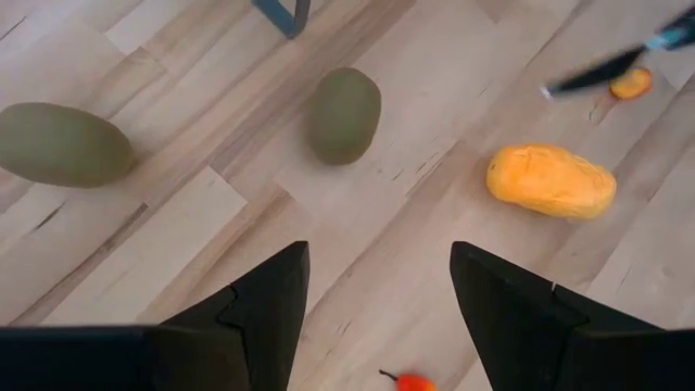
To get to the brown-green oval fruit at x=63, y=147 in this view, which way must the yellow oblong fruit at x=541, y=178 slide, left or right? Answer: left
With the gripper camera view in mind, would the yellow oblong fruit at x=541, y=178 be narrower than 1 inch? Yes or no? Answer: no
